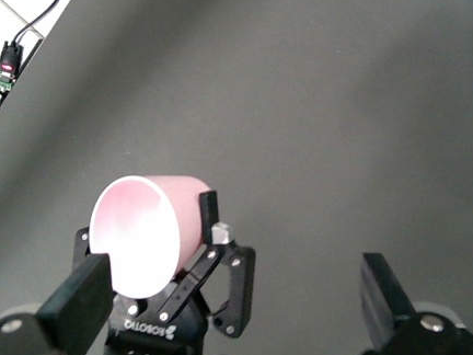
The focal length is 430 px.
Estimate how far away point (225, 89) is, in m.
0.703
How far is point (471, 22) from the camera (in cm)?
61.5
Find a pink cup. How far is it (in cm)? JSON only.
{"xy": [147, 218], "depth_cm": 34.2}
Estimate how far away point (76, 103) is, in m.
0.762
